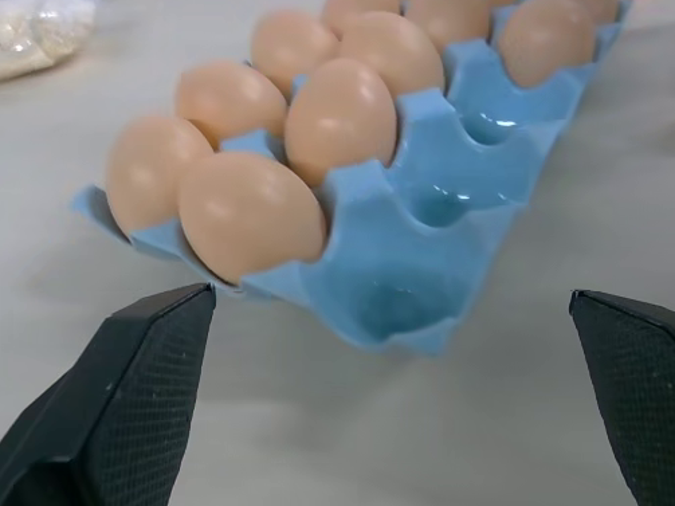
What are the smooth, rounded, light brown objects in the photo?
Brown eggs
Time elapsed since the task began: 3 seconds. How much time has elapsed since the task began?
The time elapsed since the task began is 3 seconds.
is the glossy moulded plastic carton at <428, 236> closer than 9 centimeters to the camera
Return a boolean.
False
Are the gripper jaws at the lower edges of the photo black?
Yes, both of the visible gripper jaws are black.
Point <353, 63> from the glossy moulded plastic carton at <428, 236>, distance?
7.1 centimeters.
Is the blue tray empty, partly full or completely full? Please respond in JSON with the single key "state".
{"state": "partly full"}
